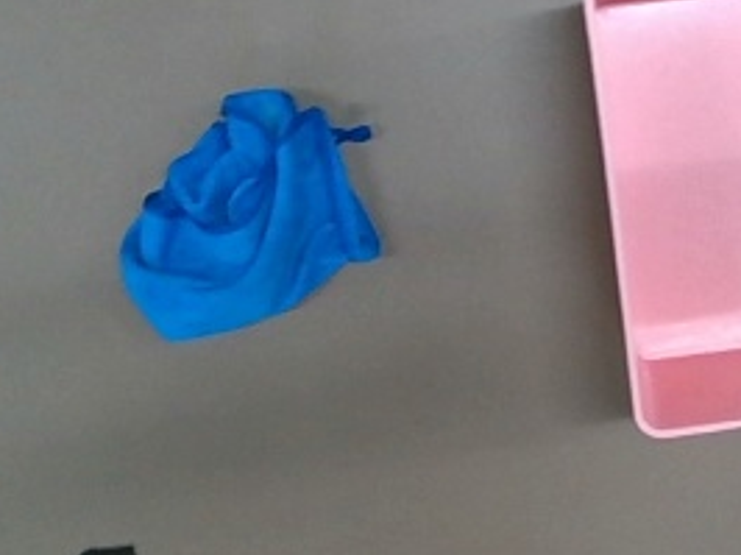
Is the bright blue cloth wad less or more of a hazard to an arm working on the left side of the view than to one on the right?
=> more
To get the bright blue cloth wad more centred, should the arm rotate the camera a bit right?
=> no
